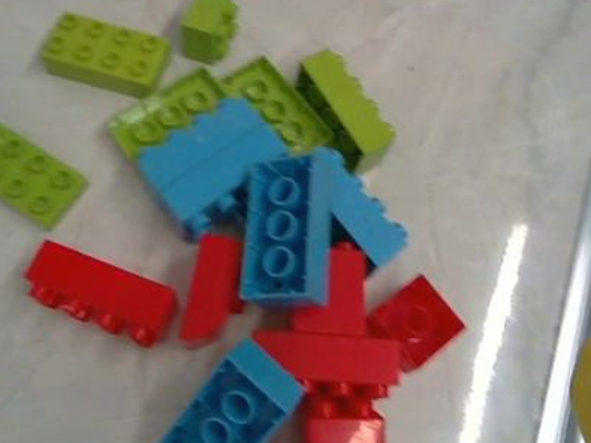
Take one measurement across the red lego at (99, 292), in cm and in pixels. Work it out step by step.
Real size ≈ 6.5 cm
Endpoints: (31, 264), (168, 321)
Apparent size = √((168 − 31)² + (321 − 264)²) = 148 px
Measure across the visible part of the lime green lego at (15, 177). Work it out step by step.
Real size ≈ 3.0 cm
Endpoints: (3, 197), (35, 147)
Apparent size = √((35 − 3)² + (197 − 147)²) = 59 px
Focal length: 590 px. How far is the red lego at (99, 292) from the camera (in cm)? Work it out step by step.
Distance = focal length × real size ÷ apparent size = 590 × 6.5 ÷ 148 = 25.9 cm
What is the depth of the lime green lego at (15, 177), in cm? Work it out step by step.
Distance = focal length × real size ÷ apparent size = 590 × 3.0 ÷ 59 = 30.0 cm
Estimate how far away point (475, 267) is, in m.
0.302
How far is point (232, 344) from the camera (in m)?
0.276
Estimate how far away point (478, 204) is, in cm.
31.8
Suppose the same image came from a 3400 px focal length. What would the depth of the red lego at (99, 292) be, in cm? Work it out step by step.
Distance = focal length × real size ÷ apparent size = 3400 × 6.5 ÷ 148 = 149.3 cm
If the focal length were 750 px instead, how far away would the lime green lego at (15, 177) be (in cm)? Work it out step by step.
Distance = focal length × real size ÷ apparent size = 750 × 3.0 ÷ 59 = 38.1 cm
